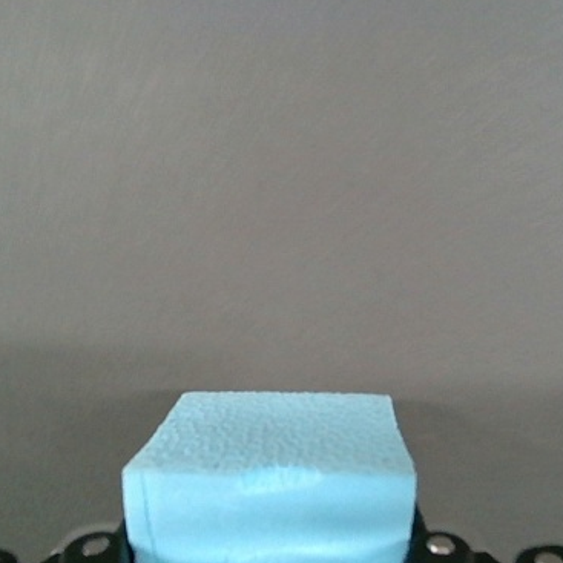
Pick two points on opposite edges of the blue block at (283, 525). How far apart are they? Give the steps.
Actual size ≈ 5.6 cm
Endpoints: (128, 525), (410, 525)
Size in the image = 410 - 128 = 282 px
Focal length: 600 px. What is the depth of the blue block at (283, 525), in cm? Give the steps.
Depth = focal length · actual size / size in the image = 600 · 5.6 / 282 = 11.9 cm
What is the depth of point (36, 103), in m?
0.184
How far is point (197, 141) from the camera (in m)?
0.185
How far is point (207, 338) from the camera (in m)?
0.190
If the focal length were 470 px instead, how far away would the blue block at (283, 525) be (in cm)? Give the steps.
Depth = focal length · actual size / size in the image = 470 · 5.6 / 282 = 9.3 cm
